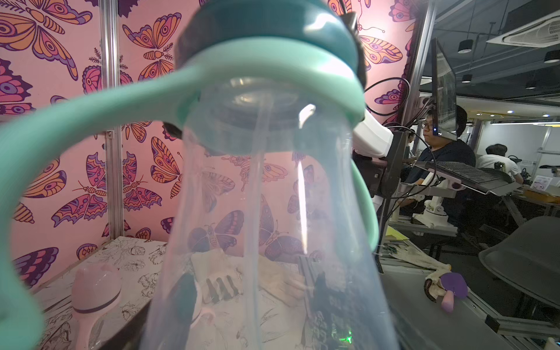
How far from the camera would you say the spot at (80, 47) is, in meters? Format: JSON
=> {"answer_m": 0.590}
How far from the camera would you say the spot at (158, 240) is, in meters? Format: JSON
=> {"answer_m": 0.803}
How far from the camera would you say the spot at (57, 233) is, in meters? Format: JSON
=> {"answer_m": 0.577}
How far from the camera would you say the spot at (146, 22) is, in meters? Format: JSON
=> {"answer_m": 0.655}
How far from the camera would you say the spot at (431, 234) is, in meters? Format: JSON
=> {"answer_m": 1.041}
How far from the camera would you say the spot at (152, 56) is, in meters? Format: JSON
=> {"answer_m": 0.674}
